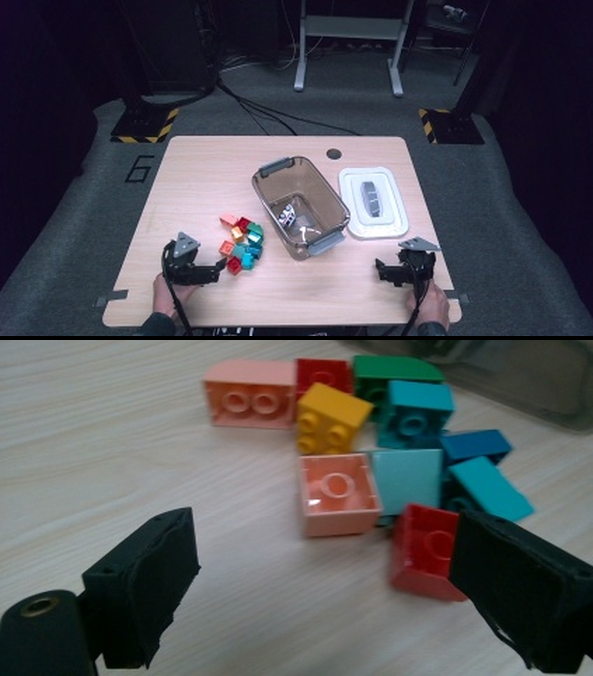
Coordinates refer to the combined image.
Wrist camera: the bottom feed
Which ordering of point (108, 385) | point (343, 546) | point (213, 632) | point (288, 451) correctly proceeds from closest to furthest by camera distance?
1. point (213, 632)
2. point (343, 546)
3. point (288, 451)
4. point (108, 385)

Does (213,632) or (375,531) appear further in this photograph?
(375,531)

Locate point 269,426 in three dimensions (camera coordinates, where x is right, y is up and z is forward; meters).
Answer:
(-0.016, 0.049, 0.180)

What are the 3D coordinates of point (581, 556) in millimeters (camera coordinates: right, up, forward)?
(137, -23, 145)

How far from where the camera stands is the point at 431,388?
15.8 centimetres

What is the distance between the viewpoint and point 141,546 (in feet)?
0.227

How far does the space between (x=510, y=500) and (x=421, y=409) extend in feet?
0.197

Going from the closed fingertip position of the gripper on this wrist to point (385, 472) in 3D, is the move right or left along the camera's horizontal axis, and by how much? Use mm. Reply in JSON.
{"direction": "right", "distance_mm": 31}

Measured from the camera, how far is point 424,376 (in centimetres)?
16.2

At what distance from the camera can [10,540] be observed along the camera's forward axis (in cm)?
14.0

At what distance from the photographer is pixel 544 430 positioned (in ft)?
0.622

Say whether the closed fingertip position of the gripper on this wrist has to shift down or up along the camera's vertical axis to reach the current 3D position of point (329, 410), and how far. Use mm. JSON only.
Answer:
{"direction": "up", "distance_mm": 55}

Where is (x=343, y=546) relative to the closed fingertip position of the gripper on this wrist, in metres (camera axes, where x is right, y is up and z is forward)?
(0.013, -0.011, 0.030)

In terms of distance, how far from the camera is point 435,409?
5.95 inches

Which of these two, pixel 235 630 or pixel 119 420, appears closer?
pixel 235 630

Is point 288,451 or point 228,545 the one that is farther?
point 288,451

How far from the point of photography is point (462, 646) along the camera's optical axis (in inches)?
4.83

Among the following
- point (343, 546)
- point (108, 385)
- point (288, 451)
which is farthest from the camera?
point (108, 385)

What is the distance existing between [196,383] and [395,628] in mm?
186

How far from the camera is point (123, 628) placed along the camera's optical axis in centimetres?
6.1

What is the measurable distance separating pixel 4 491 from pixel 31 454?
0.025 m

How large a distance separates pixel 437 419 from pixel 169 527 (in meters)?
0.140

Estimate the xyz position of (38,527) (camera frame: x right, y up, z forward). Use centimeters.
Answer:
(-12.3, -1.0, 14.4)

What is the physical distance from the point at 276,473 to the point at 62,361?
0.580ft

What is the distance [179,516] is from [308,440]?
9.3 cm

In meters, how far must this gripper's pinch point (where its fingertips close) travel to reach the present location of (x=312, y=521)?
0.017

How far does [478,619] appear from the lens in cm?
12.8
